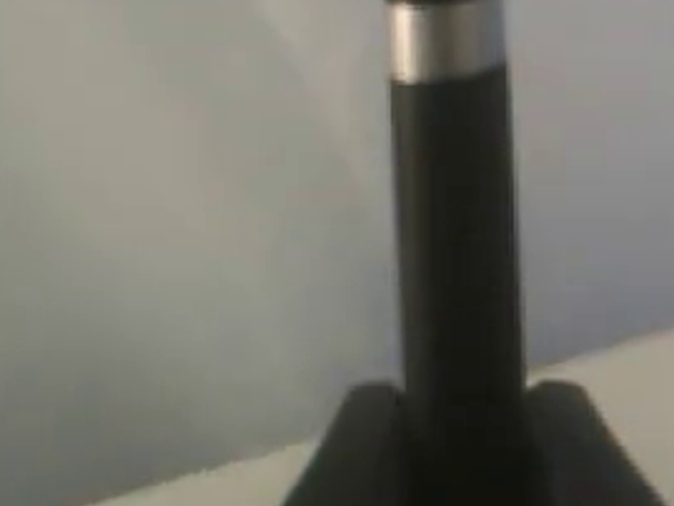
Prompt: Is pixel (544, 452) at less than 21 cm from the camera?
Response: Yes

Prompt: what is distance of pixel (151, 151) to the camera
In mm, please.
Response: About 503 mm from the camera.

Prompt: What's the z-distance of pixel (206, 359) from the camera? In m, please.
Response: Depth: 0.570 m.

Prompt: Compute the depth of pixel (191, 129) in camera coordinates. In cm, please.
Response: Somewhere near 49.7 cm.

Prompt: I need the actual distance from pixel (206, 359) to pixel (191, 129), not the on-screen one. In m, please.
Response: About 0.122 m.

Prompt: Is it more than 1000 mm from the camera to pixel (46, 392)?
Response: No

